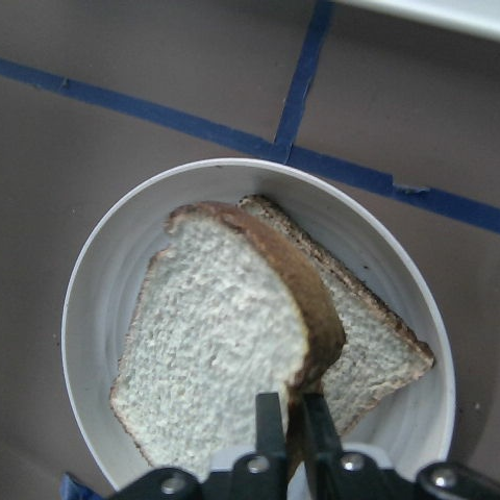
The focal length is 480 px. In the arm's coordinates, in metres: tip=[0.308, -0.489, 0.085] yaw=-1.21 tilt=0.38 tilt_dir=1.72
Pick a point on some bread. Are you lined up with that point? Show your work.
Bread: at (222, 365)
Spot straight below the gripper: (296, 421)
Gap right in the picture ≈ -0.035 m
Gap up in the picture ≈ 0.013 m
Picture right, in the arm's axes = (cos(yaw), sin(yaw)) = (cos(-1.21), sin(-1.21)) = (0.353, -0.936)
Picture up, in the arm's axes = (-sin(yaw), cos(yaw)) = (0.936, 0.353)
Move = gap right × picture right + gap up × picture up = -0.035 × (0.353, -0.936) + 0.013 × (0.936, 0.353) = (0.000, 0.037) m
New position = tip + move = (0.308, -0.489) + (0.000, 0.037) = (0.308, -0.452) m
Distance to move = √(0.000² + 0.037²) = 0.037 m
Lined up (within 0.02 m)? 0.037 ≥ 0.02, so no
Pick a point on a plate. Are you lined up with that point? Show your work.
Plate: at (91, 314)
Spot straight below the gripper: (296, 421)
Gap right in the picture ≈ -0.135 m
Gap up in the picture ≈ 0.023 m
Picture right, in the arm's axes = (cos(yaw), sin(yaw)) = (cos(-1.21), sin(-1.21)) = (0.353, -0.936)
Picture up, in the arm's axes = (-sin(yaw), cos(yaw)) = (0.936, 0.353)
Move = gap right × picture right + gap up × picture up = -0.135 × (0.353, -0.936) + 0.023 × (0.936, 0.353) = (-0.026, 0.134) m
New position = tip + move = (0.308, -0.489) + (-0.026, 0.134) = (0.282, -0.355) m
Distance to move = √((-0.026)² + 0.134²) = 0.136 m
Lined up (within 0.02 m)? 0.136 ≥ 0.02, so no
